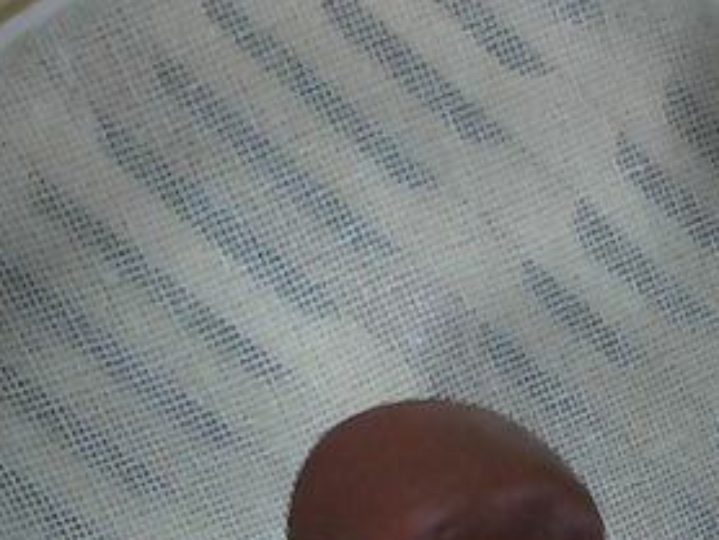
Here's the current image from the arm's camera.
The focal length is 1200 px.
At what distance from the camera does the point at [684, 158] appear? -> 0.21 m
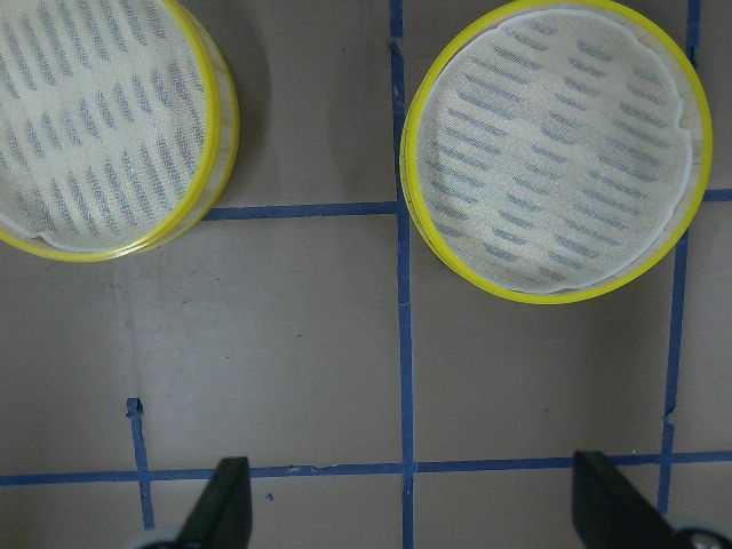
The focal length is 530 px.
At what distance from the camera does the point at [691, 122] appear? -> 0.39 m
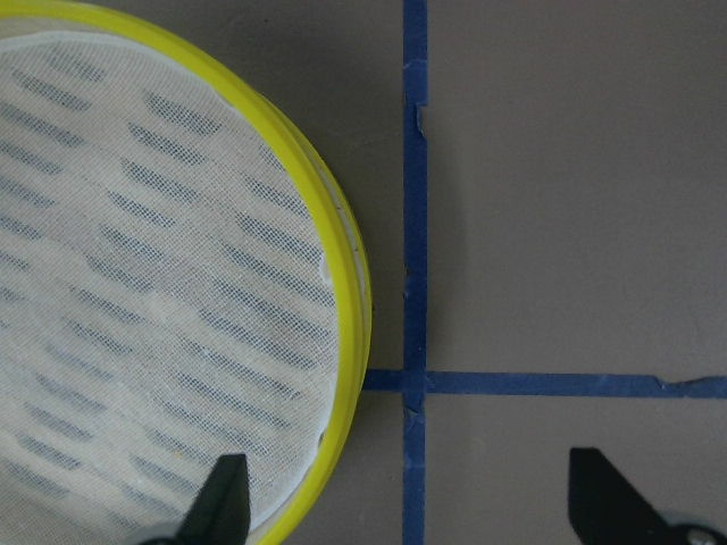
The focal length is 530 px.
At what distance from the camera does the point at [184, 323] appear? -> 0.21 m
